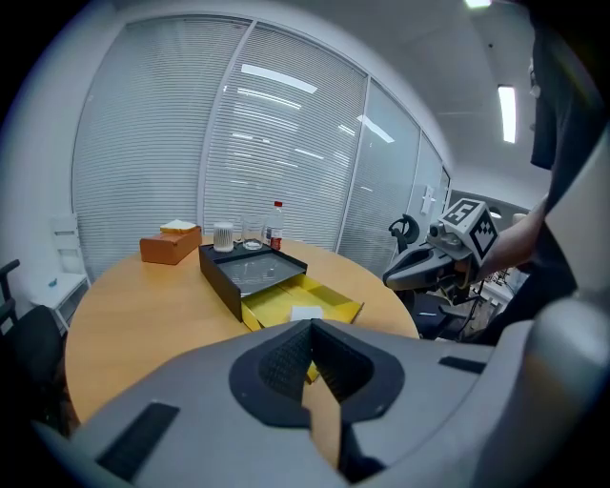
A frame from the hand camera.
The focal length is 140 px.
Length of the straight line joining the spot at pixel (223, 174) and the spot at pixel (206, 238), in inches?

15.9 inches.

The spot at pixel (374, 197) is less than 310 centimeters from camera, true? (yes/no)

Yes.

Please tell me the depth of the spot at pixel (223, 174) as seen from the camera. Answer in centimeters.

75.1 centimeters.

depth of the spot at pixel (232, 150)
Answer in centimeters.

71.7 centimeters.

